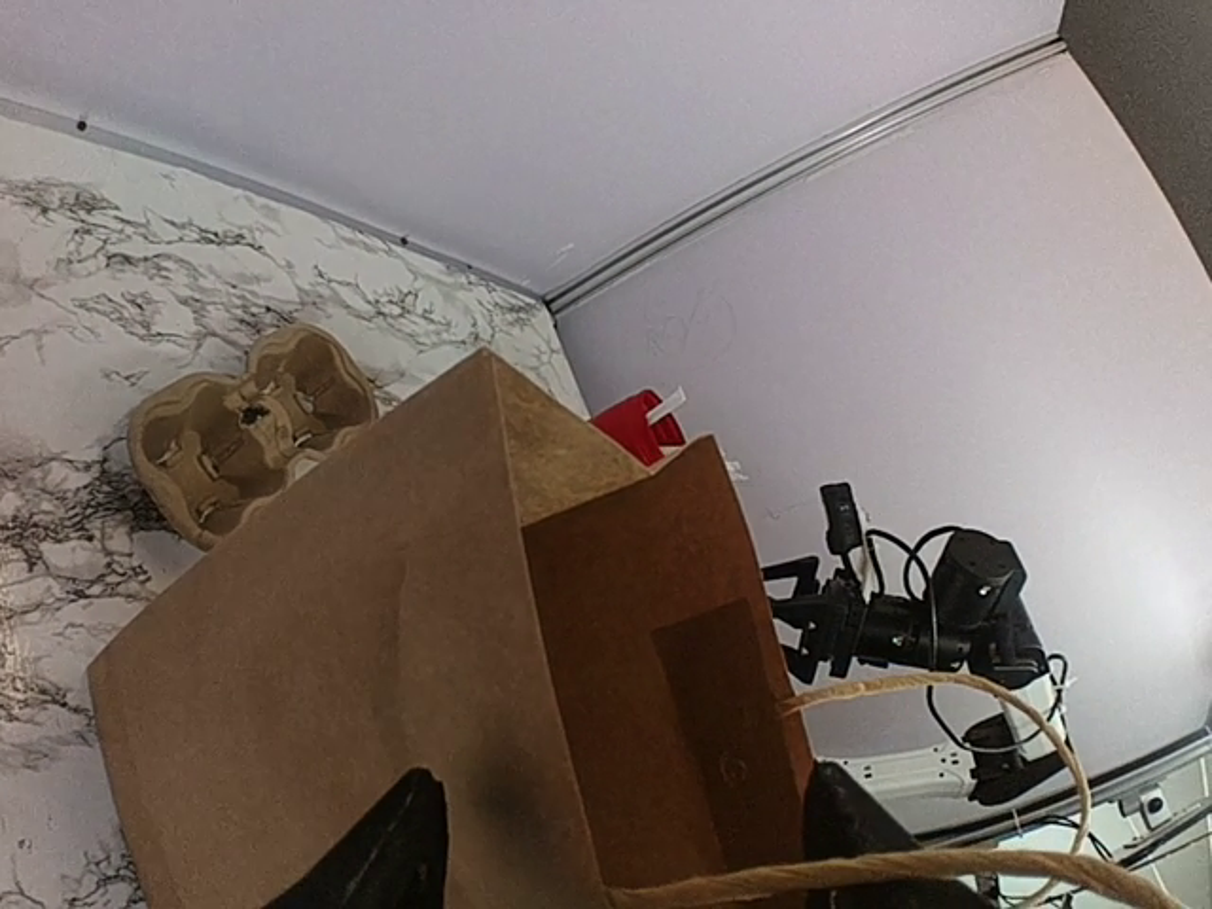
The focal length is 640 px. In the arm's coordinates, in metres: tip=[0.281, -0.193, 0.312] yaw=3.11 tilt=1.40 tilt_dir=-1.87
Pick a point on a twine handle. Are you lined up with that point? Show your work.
Twine handle: pixel (891, 873)
Where the gripper would land if lowered straight down: (510, 819)
Gap right in the picture ≈ -0.004 m
Gap up in the picture ≈ -0.021 m
Picture right, in the arm's axes = (cos(yaw), sin(yaw)) = (cos(3.11), sin(3.11)) = (-1.000, 0.032)
Picture up, in the arm's axes = (-sin(yaw), cos(yaw)) = (-0.032, -1.000)
Move = gap right * picture right + gap up * picture up = -0.004 * (-1.000, 0.032) + (-0.021) * (-0.032, -1.000) = (0.005, 0.021) m
New position = tip + move = (0.281, -0.193) + (0.005, 0.021) = (0.286, -0.172) m
Distance to move = sqrt(0.005^2 + 0.021^2) = 0.022 m
Lined up (within 0.02 m)? 0.022 >= 0.02, so no
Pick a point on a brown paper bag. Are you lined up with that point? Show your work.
Brown paper bag: pixel (377, 682)
Where the gripper would land if lowered straight down: (510, 819)
Gap right in the picture ≈ -0.015 m
Gap up in the picture ≈ 0.029 m
Picture right, in the arm's axes = (cos(yaw), sin(yaw)) = (cos(3.11), sin(3.11)) = (-1.000, 0.032)
Picture up, in the arm's axes = (-sin(yaw), cos(yaw)) = (-0.032, -1.000)
Move = gap right * picture right + gap up * picture up = -0.015 * (-1.000, 0.032) + 0.029 * (-0.032, -1.000) = (0.014, -0.029) m
New position = tip + move = (0.281, -0.193) + (0.014, -0.029) = (0.295, -0.222) m
Distance to move = sqrt(0.014^2 + (-0.029)^2) = 0.032 m
Lined up (within 0.02 m)? 0.032 >= 0.02, so no
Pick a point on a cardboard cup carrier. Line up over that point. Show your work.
Cardboard cup carrier: pixel (247, 427)
Where the gripper would land if lowered straight down: (510, 819)
Gap right in the picture ≈ -0.030 m
Gap up in the picture ≈ 0.251 m
Picture right, in the arm's axes = (cos(yaw), sin(yaw)) = (cos(3.11), sin(3.11)) = (-1.000, 0.032)
Picture up, in the arm's axes = (-sin(yaw), cos(yaw)) = (-0.032, -1.000)
Move = gap right * picture right + gap up * picture up = -0.030 * (-1.000, 0.032) + 0.251 * (-0.032, -1.000) = (0.022, -0.252) m
New position = tip + move = (0.281, -0.193) + (0.022, -0.252) = (0.303, -0.445) m
Distance to move = sqrt(0.022^2 + (-0.252)^2) = 0.253 m
Lined up already (within 0.02 m)? 0.253 >= 0.02, so no
